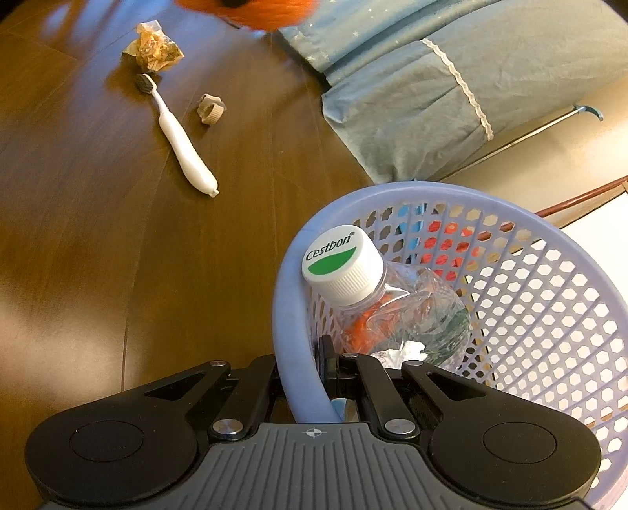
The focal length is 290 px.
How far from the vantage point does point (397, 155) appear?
2.347 ft

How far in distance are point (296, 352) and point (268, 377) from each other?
13mm

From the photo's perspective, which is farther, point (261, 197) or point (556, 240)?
point (261, 197)

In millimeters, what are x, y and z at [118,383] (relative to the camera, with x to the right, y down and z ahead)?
(-115, 64, 141)

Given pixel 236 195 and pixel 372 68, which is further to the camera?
pixel 372 68

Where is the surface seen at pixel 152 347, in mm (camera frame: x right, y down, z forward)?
(-103, 46, 170)

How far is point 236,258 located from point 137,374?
142 mm

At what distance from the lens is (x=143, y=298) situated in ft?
0.583

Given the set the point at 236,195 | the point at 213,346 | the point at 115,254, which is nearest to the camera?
the point at 115,254

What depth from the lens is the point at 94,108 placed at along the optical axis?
0.182 metres

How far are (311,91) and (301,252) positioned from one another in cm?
80.5

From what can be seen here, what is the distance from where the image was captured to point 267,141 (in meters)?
0.404

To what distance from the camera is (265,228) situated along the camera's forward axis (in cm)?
31.7

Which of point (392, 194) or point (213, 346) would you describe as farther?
point (213, 346)

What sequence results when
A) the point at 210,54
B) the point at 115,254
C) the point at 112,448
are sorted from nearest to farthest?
the point at 112,448 < the point at 115,254 < the point at 210,54

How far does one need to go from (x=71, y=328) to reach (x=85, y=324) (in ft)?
0.034

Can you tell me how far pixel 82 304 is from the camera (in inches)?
5.53

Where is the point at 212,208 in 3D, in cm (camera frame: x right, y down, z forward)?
(-9.3, -6.5, 26.3)

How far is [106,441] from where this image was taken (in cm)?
4.4

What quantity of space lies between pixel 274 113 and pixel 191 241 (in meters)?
0.353

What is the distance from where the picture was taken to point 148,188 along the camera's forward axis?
0.695 feet

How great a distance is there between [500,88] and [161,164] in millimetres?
798

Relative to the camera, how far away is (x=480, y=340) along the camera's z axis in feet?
0.766
